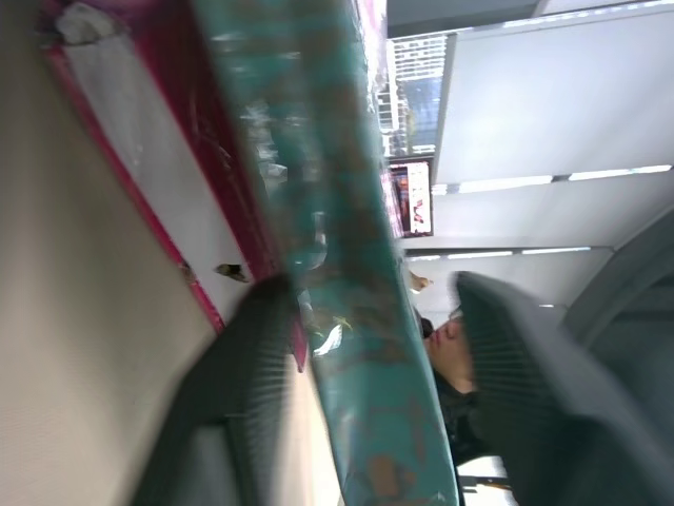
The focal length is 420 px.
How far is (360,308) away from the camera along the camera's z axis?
3.76 inches

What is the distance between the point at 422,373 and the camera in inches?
4.08

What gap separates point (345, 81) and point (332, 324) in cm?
5.3

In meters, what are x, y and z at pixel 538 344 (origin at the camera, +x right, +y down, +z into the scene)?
(0.035, 0.015, 0.071)

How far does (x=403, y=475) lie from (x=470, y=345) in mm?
45

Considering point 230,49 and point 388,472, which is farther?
point 388,472

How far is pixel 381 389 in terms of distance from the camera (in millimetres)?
105

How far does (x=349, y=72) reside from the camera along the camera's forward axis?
79 mm

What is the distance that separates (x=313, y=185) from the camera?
0.086 metres

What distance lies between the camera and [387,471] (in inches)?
4.39

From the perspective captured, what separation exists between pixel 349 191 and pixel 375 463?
7.5cm

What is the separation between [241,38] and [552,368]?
80 millimetres

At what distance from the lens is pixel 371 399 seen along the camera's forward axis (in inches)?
4.16

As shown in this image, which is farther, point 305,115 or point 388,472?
point 388,472

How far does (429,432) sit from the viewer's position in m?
0.108

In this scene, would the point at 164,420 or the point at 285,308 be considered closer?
the point at 164,420

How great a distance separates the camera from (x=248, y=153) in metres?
0.084

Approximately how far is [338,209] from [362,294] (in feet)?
0.068

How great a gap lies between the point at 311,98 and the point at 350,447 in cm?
8.8

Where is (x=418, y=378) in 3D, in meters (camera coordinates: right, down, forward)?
(0.021, 0.032, 0.104)

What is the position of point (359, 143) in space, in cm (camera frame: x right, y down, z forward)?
(0.5, -2.2, 8.3)
